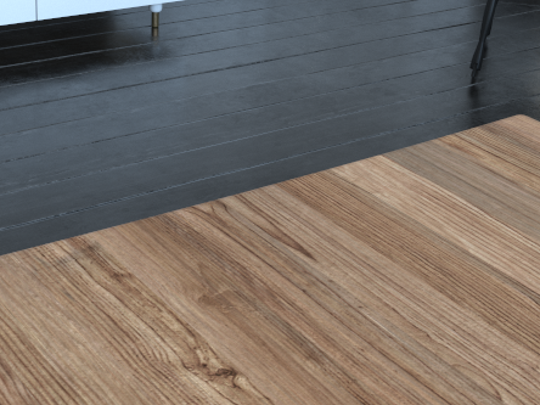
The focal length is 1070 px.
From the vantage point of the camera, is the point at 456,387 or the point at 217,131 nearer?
the point at 456,387

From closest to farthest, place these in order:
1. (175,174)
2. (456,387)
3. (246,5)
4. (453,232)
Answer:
1. (456,387)
2. (453,232)
3. (175,174)
4. (246,5)

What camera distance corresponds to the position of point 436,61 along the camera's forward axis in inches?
152

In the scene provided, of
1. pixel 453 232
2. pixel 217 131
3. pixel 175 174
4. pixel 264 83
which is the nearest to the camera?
pixel 453 232

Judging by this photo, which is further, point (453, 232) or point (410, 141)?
point (410, 141)

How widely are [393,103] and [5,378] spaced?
105 inches

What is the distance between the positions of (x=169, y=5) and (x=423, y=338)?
346 centimetres

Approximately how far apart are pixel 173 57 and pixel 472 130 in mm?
2416

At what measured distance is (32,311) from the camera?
0.98 meters

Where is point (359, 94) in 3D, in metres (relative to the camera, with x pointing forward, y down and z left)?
(3.51, -0.36, -0.30)

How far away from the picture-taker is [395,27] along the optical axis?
13.8 ft

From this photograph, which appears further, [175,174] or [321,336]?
[175,174]

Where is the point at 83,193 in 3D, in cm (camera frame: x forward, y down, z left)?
(276, -2, 48)

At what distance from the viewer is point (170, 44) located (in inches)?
151

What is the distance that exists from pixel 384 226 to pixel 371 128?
2.11 metres

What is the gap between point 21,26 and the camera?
3932mm

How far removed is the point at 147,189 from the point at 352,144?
26.4 inches

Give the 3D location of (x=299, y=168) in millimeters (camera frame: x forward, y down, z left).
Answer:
(2972, -96, -83)

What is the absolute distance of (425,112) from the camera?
11.2 ft

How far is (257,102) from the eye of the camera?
339cm

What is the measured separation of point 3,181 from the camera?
2.79 meters

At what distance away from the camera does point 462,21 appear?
4.33 m

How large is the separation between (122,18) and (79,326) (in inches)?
128
